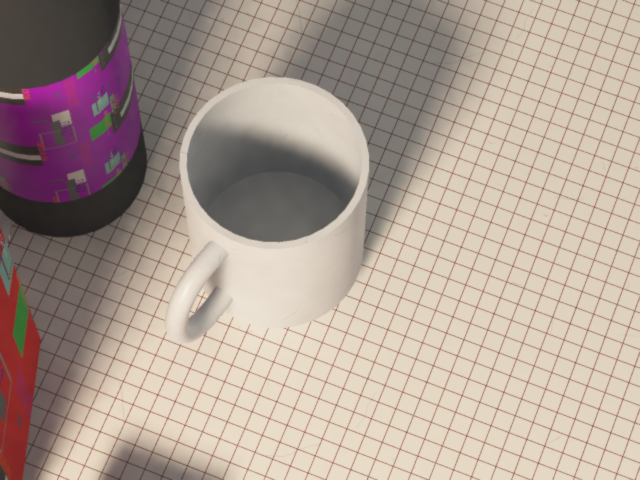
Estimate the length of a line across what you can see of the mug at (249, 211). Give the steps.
Real size ≈ 7.9 cm
Endpoints: (185, 206), (364, 222)
Apparent size = √((364 - 185)² + (222 - 206)²) = 180 px
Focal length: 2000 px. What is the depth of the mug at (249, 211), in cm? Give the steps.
Depth = focal length · real size / apparent size = 2000 · 7.9 / 180 = 87.8 cm
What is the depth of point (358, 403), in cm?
89.8
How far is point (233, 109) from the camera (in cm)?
86.7
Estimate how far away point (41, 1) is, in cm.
74.4
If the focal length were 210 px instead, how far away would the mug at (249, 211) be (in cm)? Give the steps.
Depth = focal length · real size / apparent size = 210 · 7.9 / 180 = 9.2 cm
